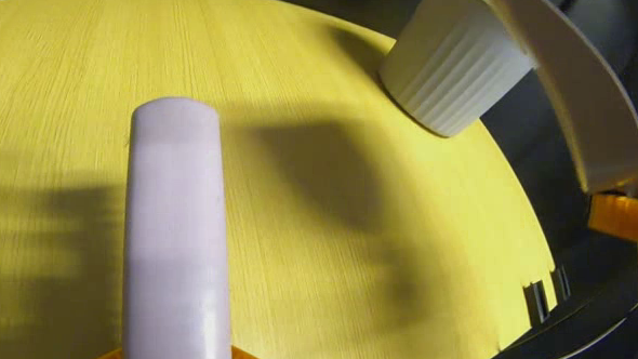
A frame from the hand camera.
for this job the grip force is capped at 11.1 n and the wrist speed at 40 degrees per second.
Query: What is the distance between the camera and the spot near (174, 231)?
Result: 4 inches
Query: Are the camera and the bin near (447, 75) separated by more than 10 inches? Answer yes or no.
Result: Yes
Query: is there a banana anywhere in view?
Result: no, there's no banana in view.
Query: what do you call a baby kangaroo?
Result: a baby kangaroo is called a joey.
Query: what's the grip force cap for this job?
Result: the grip force is capped at 11.1 n.
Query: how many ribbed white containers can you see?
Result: there is one ribbed white container.
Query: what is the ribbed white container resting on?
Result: it's resting on the yellow wood-grain surface.
